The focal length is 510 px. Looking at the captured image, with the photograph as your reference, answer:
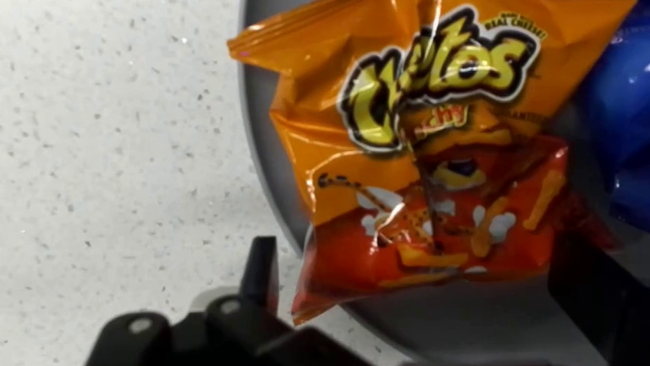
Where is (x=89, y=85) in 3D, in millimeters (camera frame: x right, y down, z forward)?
(-93, -38, 201)

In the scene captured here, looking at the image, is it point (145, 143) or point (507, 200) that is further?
point (145, 143)

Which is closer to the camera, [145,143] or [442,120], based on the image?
[442,120]

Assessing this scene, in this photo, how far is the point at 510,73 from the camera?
14.8 cm

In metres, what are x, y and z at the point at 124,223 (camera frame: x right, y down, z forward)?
(-0.085, 0.017, 0.215)

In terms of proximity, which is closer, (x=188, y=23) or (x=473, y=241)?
(x=473, y=241)

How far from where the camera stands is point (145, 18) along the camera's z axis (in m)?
0.195

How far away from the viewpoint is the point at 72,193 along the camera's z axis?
8.35 inches

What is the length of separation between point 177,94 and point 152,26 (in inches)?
1.05

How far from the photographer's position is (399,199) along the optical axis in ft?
0.528

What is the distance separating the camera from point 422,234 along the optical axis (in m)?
0.157

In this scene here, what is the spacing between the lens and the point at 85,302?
224mm

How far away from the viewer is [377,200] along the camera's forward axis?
6.39 inches

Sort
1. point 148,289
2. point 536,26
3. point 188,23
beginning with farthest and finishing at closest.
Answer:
point 148,289 → point 188,23 → point 536,26

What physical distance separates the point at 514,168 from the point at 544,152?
10mm

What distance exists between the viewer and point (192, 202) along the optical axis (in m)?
0.212

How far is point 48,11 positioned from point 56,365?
156mm

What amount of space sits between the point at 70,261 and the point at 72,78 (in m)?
0.079

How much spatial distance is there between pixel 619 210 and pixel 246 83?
0.135m

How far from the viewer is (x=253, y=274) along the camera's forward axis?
133 mm

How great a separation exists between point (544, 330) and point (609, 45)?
4.66 inches

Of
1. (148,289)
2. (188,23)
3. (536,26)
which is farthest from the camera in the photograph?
(148,289)

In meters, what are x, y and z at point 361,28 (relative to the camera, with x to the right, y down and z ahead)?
(0.011, -0.046, 0.153)
